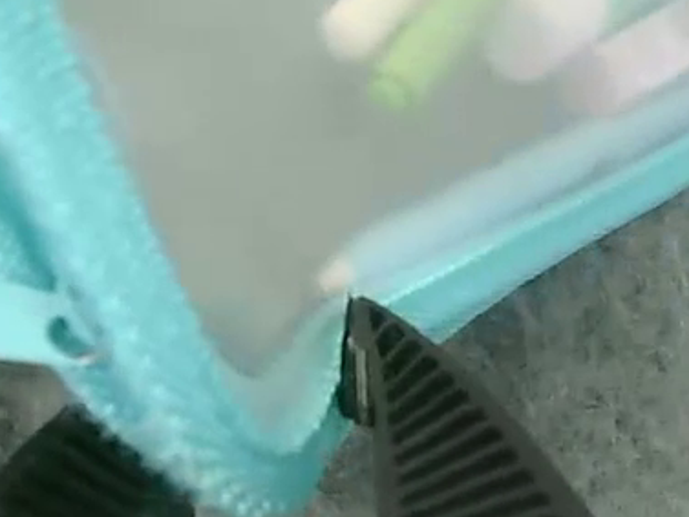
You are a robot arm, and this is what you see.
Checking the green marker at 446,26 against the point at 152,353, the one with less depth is the point at 152,353.
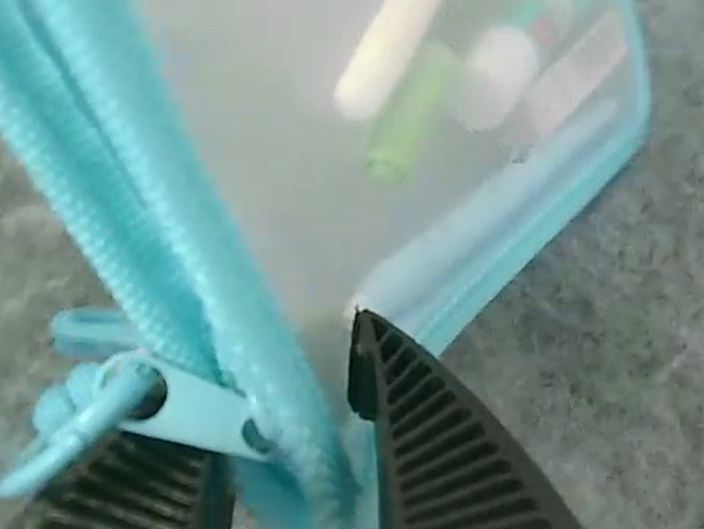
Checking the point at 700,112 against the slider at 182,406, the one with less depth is the slider at 182,406.
